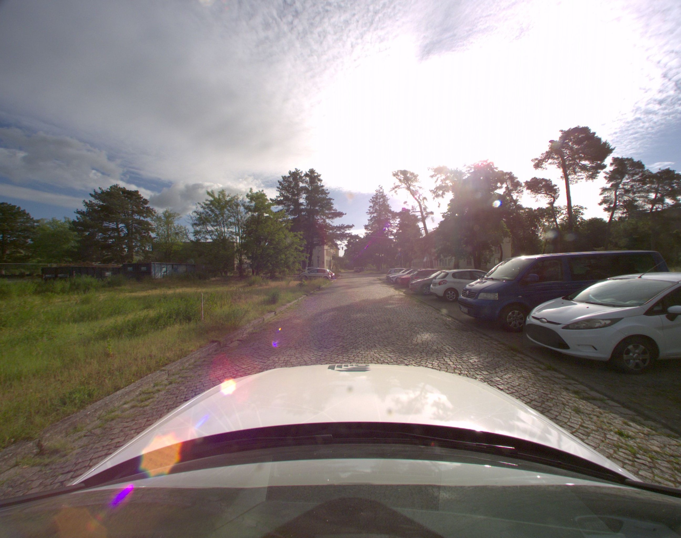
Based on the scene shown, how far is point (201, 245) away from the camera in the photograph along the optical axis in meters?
28.1

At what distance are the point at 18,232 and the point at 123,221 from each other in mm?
28939

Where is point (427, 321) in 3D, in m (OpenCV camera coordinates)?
(2.40, 1.55, 7.45)

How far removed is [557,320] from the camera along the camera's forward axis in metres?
4.44

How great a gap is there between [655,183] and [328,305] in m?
62.7

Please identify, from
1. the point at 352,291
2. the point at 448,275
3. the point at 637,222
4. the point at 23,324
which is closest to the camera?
the point at 23,324

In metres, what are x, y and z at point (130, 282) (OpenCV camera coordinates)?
(-15.63, 1.04, 18.57)

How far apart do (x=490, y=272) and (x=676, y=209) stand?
5694 centimetres

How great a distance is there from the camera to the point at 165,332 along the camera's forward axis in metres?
5.50

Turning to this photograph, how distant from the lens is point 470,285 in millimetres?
7312

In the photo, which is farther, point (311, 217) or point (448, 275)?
point (311, 217)

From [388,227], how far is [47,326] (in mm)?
72611

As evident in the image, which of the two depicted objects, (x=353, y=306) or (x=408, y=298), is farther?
(x=408, y=298)

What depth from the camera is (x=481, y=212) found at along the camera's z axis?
102 feet

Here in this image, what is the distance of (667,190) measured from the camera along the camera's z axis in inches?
1586

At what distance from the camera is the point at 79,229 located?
47.9 metres

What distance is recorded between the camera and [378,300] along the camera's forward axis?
38.4ft

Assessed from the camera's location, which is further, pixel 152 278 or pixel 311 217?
pixel 311 217

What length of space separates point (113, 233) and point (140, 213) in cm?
975

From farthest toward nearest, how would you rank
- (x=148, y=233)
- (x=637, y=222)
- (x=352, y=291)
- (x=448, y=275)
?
(x=148, y=233), (x=637, y=222), (x=352, y=291), (x=448, y=275)

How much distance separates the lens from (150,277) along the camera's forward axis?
67.1ft

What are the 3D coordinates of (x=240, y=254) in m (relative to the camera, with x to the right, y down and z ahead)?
(-12.11, -1.50, 29.34)

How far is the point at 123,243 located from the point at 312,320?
5839 cm
